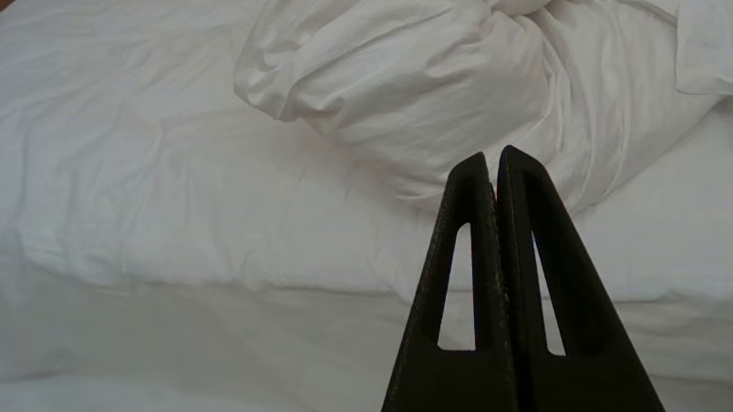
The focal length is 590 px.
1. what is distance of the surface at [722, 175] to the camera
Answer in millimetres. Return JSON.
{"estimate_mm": 433}
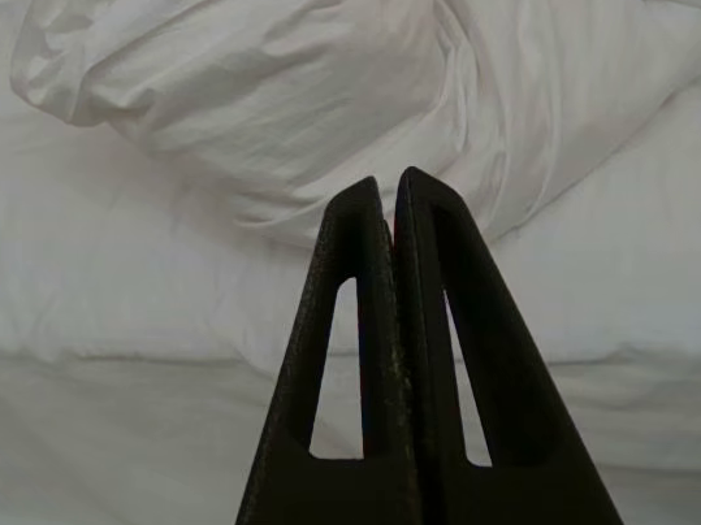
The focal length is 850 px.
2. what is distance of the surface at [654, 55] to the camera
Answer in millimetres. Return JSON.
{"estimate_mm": 487}
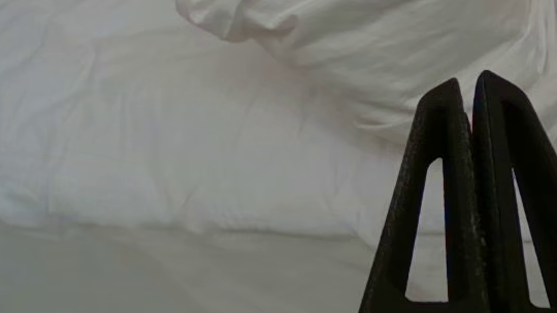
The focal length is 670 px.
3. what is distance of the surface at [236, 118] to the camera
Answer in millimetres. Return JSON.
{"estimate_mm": 505}
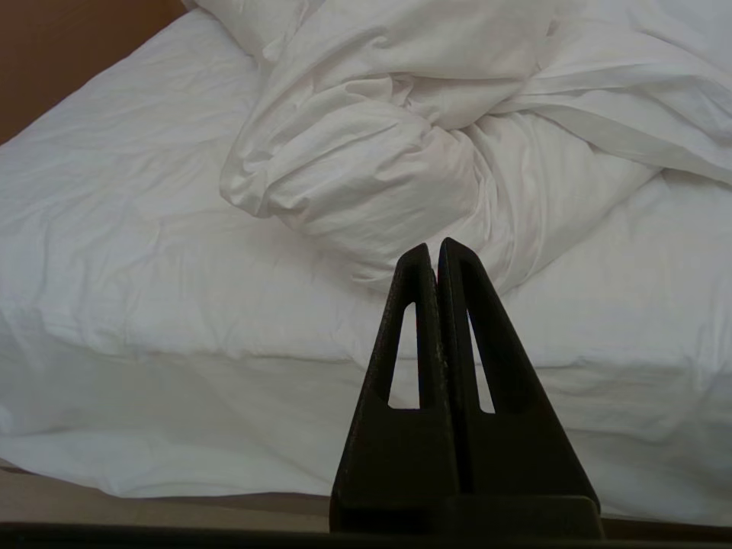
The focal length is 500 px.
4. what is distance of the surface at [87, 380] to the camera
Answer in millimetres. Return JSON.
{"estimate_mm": 552}
